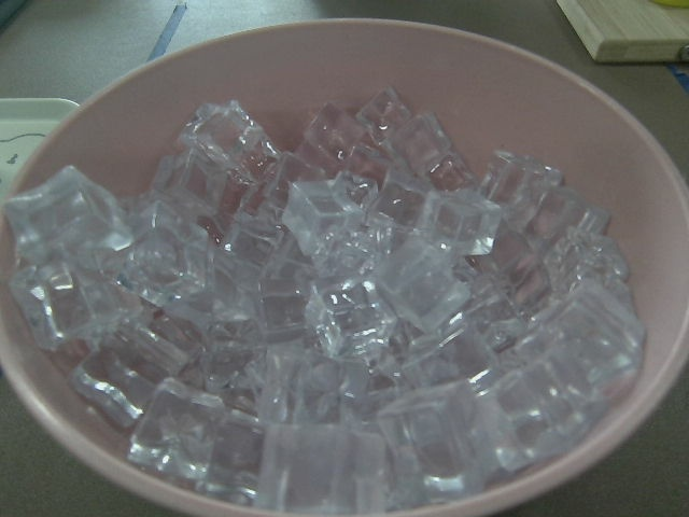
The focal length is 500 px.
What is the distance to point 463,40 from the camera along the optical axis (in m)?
0.200

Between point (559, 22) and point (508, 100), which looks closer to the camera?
point (508, 100)

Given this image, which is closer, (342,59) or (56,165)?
(56,165)

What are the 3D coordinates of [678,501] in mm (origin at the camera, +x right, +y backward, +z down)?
(120, -179, 87)

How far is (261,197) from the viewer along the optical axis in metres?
0.211

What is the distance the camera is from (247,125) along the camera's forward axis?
214mm

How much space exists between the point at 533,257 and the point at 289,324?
3.62 inches

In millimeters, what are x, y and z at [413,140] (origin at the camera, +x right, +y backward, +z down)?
(31, -225, -54)

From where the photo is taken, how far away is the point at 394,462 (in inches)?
4.71

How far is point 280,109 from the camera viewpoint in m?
0.226

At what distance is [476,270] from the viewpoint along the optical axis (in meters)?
0.188

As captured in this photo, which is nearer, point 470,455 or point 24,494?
point 470,455

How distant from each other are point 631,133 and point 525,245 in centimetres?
5.0

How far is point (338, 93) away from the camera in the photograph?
22.7 cm

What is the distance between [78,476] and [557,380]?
17.3 cm

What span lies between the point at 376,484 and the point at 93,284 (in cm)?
9.5

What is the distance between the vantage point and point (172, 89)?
0.201 m

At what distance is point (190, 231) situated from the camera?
0.170 m

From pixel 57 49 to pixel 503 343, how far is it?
430mm

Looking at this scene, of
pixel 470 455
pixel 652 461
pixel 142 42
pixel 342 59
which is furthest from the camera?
pixel 142 42

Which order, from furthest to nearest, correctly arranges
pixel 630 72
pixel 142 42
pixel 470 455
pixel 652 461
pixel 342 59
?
1. pixel 142 42
2. pixel 630 72
3. pixel 342 59
4. pixel 652 461
5. pixel 470 455

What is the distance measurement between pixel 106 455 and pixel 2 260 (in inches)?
2.80

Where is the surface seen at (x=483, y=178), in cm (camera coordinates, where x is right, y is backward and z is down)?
(6.0, -21.6, -3.6)
